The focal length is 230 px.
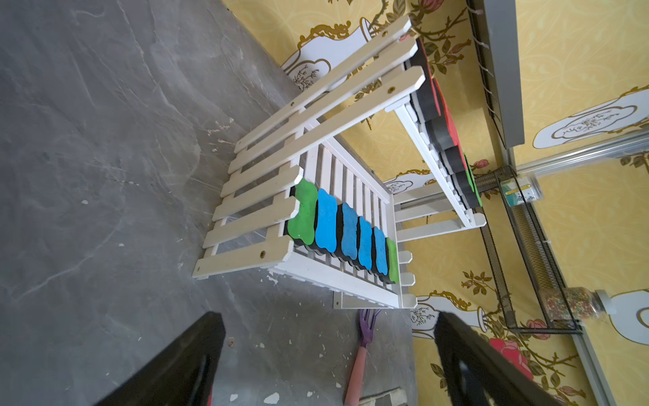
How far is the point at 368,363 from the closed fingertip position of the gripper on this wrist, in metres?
0.523

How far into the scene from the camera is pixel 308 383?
0.368 meters

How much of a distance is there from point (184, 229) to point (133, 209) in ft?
0.182

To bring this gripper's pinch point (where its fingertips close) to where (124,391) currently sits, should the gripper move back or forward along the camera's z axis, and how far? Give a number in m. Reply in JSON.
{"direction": "back", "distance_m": 0.035}

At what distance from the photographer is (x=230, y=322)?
29.9cm

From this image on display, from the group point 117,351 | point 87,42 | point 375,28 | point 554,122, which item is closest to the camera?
point 117,351

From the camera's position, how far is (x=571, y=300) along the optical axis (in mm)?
516

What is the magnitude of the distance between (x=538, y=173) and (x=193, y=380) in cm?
103.0

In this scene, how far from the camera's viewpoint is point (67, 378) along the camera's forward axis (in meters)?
0.189

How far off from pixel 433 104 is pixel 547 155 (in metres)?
0.847

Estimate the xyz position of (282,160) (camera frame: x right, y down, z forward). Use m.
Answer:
(-0.050, -0.039, 0.258)

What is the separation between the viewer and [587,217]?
65.3 cm

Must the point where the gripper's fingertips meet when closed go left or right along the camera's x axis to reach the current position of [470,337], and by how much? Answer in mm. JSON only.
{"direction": "right", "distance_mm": 49}

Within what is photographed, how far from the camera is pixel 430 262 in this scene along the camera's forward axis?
86.9cm

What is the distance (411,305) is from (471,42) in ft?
1.760

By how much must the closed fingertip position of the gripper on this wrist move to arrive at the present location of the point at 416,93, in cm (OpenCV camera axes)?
(7.4, -12.9, 8.8)

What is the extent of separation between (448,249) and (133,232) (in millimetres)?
917

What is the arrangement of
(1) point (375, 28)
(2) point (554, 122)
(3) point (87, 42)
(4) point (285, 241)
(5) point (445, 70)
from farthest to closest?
(2) point (554, 122) > (5) point (445, 70) > (1) point (375, 28) > (3) point (87, 42) > (4) point (285, 241)

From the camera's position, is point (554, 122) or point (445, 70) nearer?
point (445, 70)

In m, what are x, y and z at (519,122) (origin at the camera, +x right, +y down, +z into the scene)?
(0.399, -0.143, 0.464)

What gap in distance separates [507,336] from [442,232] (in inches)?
20.41

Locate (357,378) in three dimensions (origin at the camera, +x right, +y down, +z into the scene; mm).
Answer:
(61, 331, 441)

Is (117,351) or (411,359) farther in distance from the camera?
(411,359)

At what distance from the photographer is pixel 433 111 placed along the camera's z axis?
0.639ft

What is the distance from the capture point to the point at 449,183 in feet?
0.899

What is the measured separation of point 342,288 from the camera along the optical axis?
10.90 inches

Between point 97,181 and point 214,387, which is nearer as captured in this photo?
point 97,181
